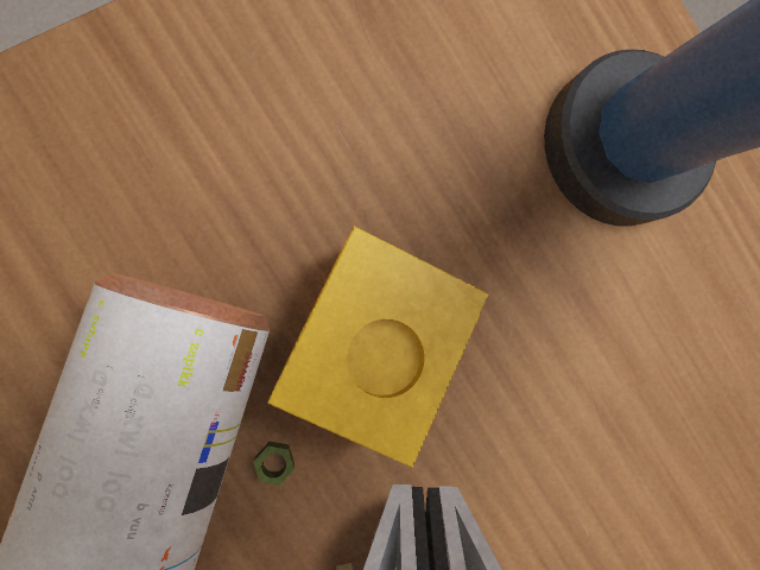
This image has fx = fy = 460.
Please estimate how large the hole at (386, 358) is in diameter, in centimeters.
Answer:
2.9 centimetres
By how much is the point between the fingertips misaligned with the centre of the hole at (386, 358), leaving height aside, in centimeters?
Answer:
2.8 centimetres
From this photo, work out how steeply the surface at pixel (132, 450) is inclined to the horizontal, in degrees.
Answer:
11 deg
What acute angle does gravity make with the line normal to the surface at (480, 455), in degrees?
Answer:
0 deg
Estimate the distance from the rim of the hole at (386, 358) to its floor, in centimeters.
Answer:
0.6 centimetres
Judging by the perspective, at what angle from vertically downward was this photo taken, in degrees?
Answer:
10 deg
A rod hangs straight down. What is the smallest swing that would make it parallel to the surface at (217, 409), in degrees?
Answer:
39 deg
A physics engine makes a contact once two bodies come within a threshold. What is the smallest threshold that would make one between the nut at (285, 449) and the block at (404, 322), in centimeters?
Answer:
2.5 centimetres
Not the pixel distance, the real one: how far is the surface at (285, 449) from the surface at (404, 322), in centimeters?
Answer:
8.9 centimetres
